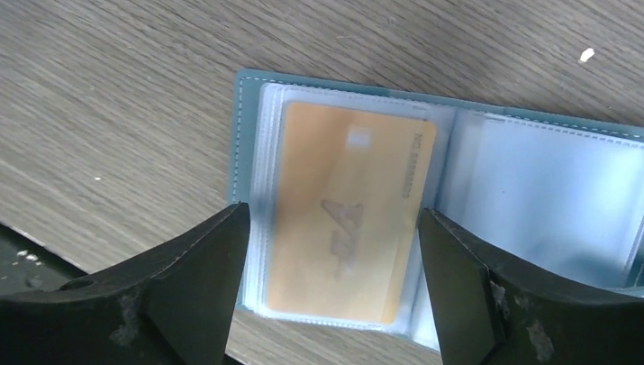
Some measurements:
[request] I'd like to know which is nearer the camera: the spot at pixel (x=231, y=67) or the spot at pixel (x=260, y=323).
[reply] The spot at pixel (x=231, y=67)
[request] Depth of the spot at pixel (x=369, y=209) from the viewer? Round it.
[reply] 15 cm
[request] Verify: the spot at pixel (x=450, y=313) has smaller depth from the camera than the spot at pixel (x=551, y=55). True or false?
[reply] True
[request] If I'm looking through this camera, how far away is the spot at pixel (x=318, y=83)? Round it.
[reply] 15 cm
